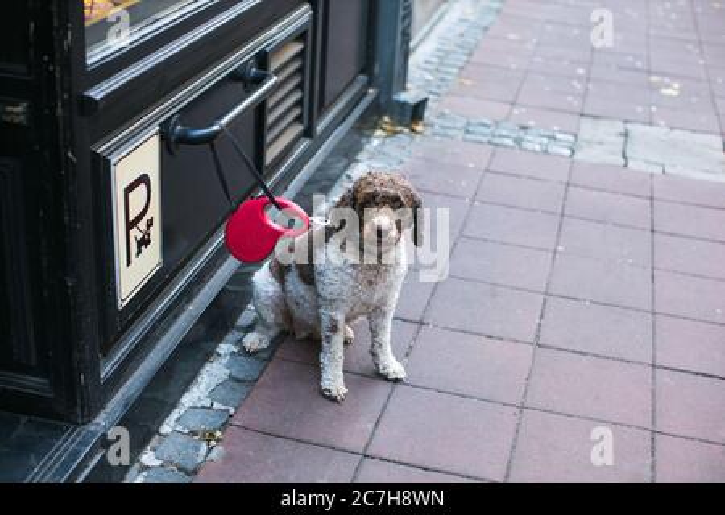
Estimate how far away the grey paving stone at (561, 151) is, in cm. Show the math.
Endpoints: (546, 148), (572, 152)
True span ≈ 17.1 cm
Span in the image = √((572 - 546)² + (152 - 148)²) = 26 px
Focal length ≈ 1030 px
Distance from the camera = focal length · true span / span in the image = 1030 · 17.1 / 26 = 677.4 cm
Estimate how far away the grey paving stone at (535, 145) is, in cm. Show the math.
Endpoints: (520, 143), (546, 148)
True span ≈ 17.3 cm
Span in the image = √((546 - 520)² + (148 - 143)²) = 26 px
Distance from the camera = focal length · true span / span in the image = 1030 · 17.3 / 26 = 685.3 cm
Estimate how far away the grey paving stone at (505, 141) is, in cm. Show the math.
Endpoints: (490, 140), (517, 144)
True span ≈ 18.2 cm
Span in the image = √((517 - 490)² + (144 - 140)²) = 27 px
Distance from the camera = focal length · true span / span in the image = 1030 · 18.2 / 27 = 694.3 cm
